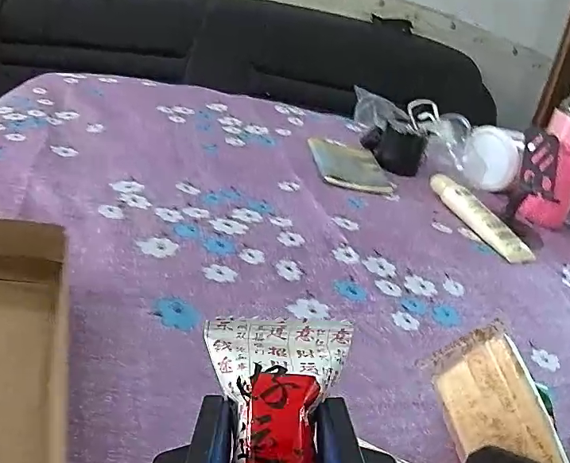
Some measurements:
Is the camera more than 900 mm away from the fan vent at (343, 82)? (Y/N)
not in frame
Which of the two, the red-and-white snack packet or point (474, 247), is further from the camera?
point (474, 247)
